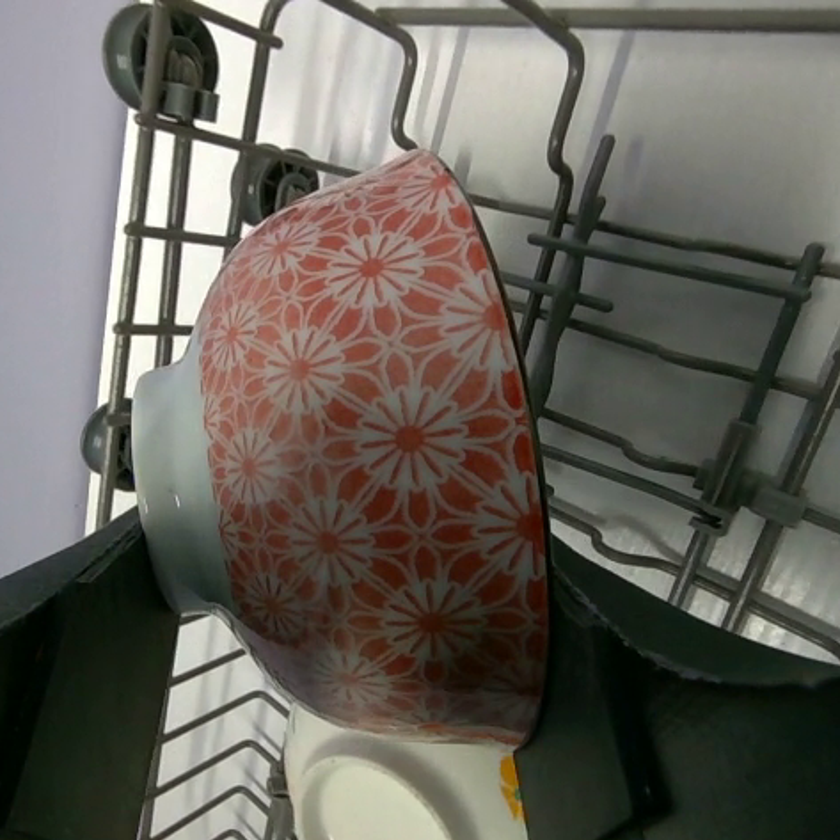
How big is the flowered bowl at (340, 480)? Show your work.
True size ≈ 8.3 cm
Opposite edges: (299, 204), (374, 731)
Apparent size = sqrt((374 - 299)^2 + (731 - 204)^2) = 532 px
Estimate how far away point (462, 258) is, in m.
0.093
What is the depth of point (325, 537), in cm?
9.1
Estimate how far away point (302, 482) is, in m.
0.091
